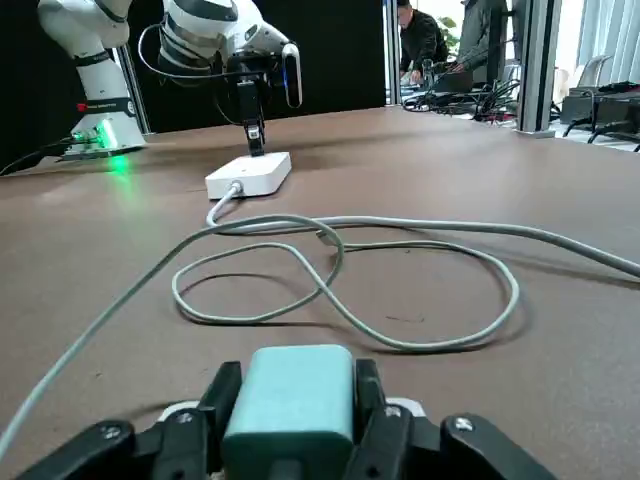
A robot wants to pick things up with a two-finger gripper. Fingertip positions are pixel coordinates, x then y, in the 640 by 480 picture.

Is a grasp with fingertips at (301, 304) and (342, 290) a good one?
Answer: Yes

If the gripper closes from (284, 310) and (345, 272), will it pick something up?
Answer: Yes

